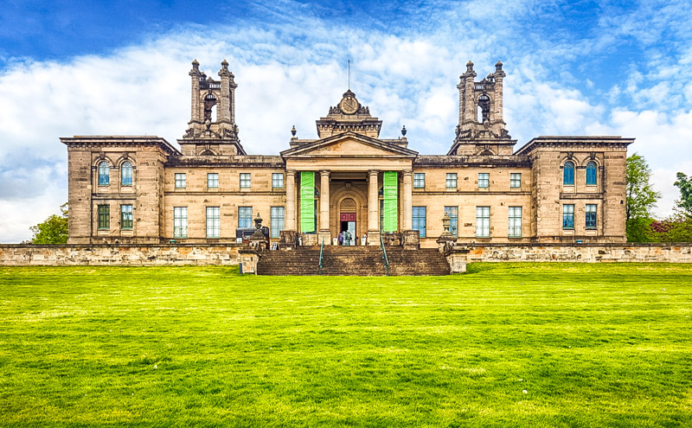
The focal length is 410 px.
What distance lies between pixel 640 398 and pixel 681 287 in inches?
593

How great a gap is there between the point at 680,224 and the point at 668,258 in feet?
66.0

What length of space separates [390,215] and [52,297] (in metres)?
26.1

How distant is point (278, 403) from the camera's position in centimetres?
537

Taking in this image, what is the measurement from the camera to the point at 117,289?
16.7 metres

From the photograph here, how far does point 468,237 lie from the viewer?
39.2 metres

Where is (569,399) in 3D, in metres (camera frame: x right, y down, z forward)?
(3.03, 2.52, 5.57)

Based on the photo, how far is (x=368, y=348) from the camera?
25.4 feet

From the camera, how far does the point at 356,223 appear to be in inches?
1603

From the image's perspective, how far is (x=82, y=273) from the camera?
23.9 metres

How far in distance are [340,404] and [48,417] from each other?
354 centimetres

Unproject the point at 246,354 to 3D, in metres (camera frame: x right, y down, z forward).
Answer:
(-1.78, 2.51, 7.36)

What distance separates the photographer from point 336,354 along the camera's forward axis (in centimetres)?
734

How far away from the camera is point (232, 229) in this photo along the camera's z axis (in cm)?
3909

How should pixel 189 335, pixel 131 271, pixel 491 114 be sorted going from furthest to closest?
pixel 491 114
pixel 131 271
pixel 189 335

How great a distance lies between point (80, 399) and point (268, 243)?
26460 mm

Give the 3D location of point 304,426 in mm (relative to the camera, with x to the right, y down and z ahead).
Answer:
(-483, 2501, 4824)

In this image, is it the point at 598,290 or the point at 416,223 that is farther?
the point at 416,223

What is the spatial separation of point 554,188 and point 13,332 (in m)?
39.7

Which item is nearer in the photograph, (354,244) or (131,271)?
(131,271)

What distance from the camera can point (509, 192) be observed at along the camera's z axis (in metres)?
39.5

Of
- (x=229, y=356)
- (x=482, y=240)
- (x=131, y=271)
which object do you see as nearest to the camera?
(x=229, y=356)

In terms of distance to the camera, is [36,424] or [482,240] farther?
[482,240]
